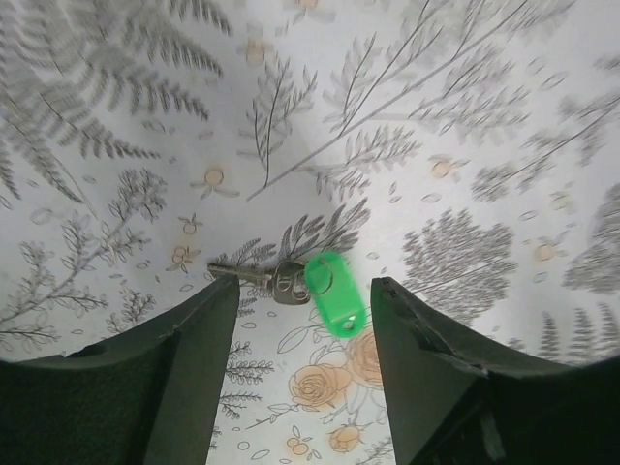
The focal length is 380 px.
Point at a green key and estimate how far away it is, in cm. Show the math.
Pixel: (330, 283)
Edges: (315, 305), (355, 285)
Span in the image = √((355 - 315)² + (305 - 285)²) = 45 px
True span ≈ 2.2 cm
Distance from the camera = focal length × true span / span in the image = 380 × 2.2 / 45 = 18.6 cm
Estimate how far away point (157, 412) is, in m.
0.076
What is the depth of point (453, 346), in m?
0.080
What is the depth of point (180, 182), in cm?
17.4
